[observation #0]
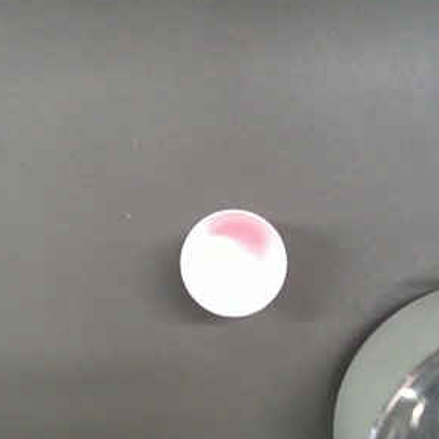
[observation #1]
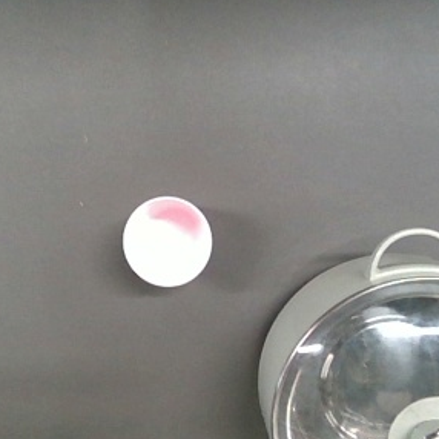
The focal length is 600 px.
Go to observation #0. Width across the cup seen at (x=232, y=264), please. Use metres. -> approximately 0.082 m
